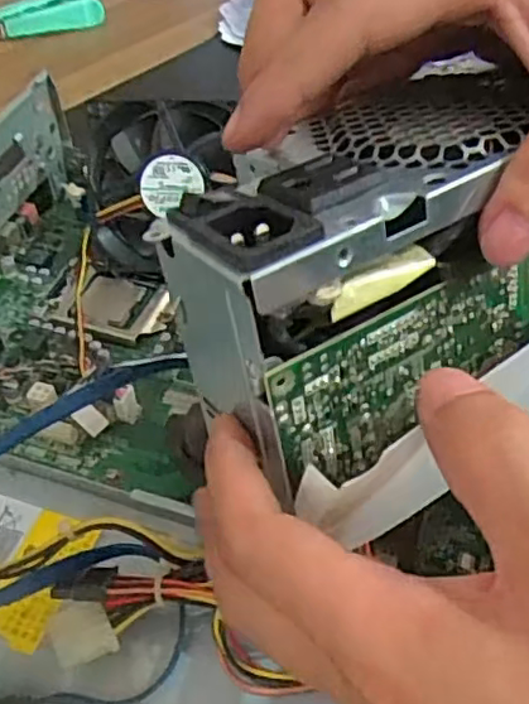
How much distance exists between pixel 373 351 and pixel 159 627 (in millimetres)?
161

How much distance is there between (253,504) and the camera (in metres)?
0.181

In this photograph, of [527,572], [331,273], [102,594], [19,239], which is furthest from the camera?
[19,239]

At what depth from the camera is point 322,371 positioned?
19.7 cm

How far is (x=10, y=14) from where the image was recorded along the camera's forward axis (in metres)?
0.611

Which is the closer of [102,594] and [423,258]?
[423,258]

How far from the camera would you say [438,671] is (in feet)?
0.476

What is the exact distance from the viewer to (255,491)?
18.4cm

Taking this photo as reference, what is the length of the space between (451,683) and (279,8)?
0.605 feet

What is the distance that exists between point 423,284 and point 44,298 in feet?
0.871

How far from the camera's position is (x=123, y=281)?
416 mm

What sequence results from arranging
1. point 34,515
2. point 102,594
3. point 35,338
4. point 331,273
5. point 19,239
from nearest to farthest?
point 331,273 < point 102,594 < point 34,515 < point 35,338 < point 19,239

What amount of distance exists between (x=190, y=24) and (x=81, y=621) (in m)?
0.524

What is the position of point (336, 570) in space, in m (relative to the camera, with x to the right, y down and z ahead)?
(0.016, 0.048, 0.164)

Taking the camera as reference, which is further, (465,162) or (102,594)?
(102,594)

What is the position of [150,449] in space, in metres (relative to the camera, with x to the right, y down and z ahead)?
(-0.053, 0.046, 0.349)

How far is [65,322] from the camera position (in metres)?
0.395

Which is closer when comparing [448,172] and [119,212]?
[448,172]

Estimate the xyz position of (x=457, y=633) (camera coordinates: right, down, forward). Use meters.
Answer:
(0.038, 0.056, 0.146)

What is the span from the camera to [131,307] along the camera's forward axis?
0.404m

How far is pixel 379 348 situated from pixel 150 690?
0.167m

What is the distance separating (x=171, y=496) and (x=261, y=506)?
156mm

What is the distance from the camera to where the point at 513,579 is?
0.143m
